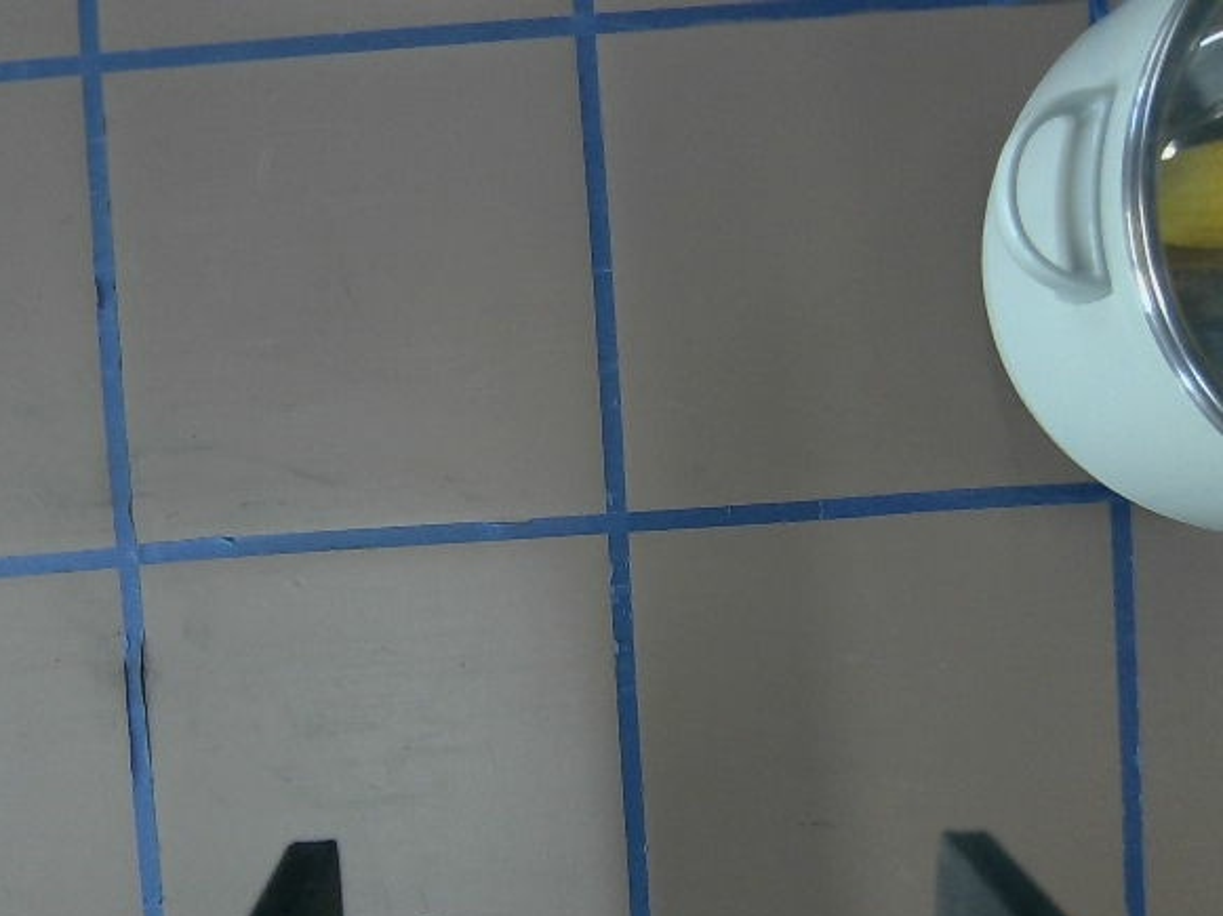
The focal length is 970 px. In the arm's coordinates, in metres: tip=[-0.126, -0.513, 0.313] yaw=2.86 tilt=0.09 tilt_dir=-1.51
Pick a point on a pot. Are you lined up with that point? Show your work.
Pot: at (1104, 220)
Going straight down, the gripper lands at: (602, 617)
Error right in the image: about 0.174 m
Error up in the image: about 0.152 m
Image right, in the arm's axes = (cos(yaw), sin(yaw)) = (cos(2.86), sin(2.86)) = (-0.961, 0.278)
Image up, in the arm's axes = (-sin(yaw), cos(yaw)) = (-0.278, -0.961)
Move = error right * image right + error up * image up = 0.174 * (-0.961, 0.278) + 0.152 * (-0.278, -0.961) = (-0.209, -0.098) m
Goal = tip + move = (-0.126, -0.513) + (-0.209, -0.098) = (-0.335, -0.611) m
Length of the move = sqrt((-0.209)^2 + (-0.098)^2) = 0.231 m
Lined up (within 0.02 m)? 0.231 >= 0.02, so no
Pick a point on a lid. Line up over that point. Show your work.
Lid: at (1184, 163)
Going straight down, the gripper lands at: (602, 617)
Error right in the image: about 0.231 m
Error up in the image: about 0.188 m
Image right, in the arm's axes = (cos(yaw), sin(yaw)) = (cos(2.86), sin(2.86)) = (-0.961, 0.278)
Image up, in the arm's axes = (-sin(yaw), cos(yaw)) = (-0.278, -0.961)
Move = error right * image right + error up * image up = 0.231 * (-0.961, 0.278) + 0.188 * (-0.278, -0.961) = (-0.274, -0.116) m
Goal = tip + move = (-0.126, -0.513) + (-0.274, -0.116) = (-0.400, -0.629) m
Length of the move = sqrt((-0.274)^2 + (-0.116)^2) = 0.298 m
Lined up before the move (within 0.02 m)? 0.298 >= 0.02, so no
